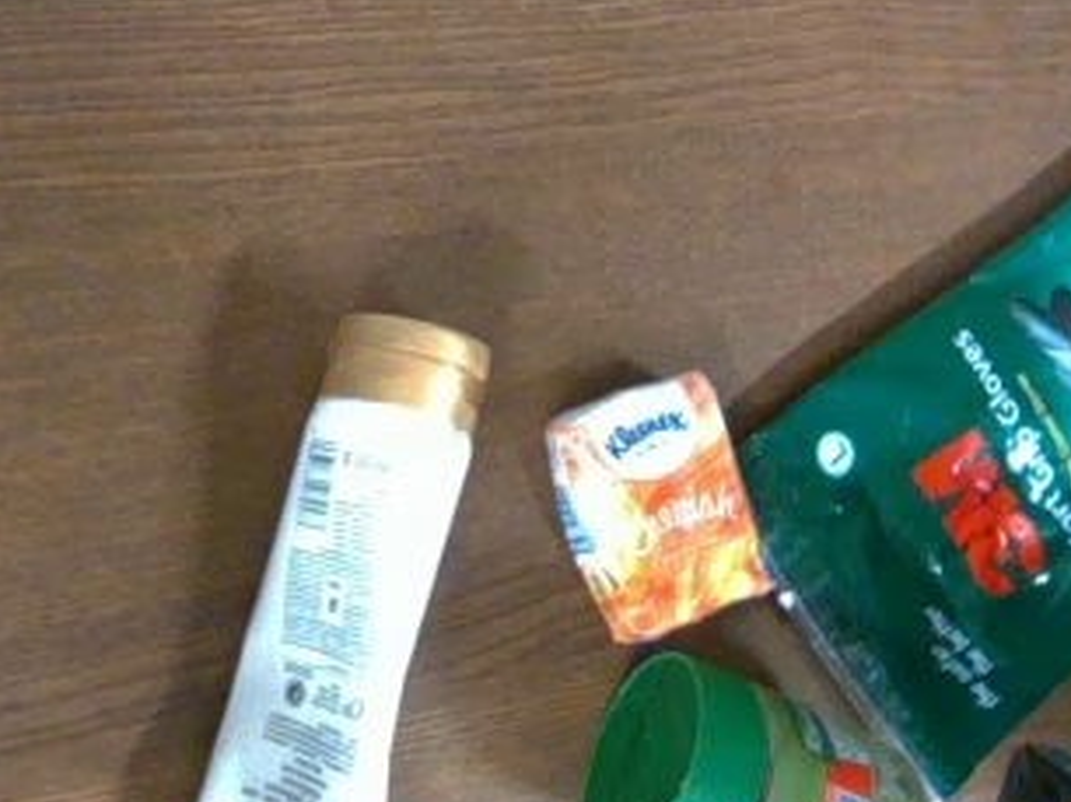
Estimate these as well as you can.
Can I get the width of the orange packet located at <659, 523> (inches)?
2.2 inches
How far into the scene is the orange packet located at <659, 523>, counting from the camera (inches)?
13.9 inches
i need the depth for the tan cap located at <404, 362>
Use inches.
12.7 inches
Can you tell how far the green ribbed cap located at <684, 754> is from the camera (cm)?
31.6 centimetres
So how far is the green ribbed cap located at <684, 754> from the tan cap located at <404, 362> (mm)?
135 millimetres
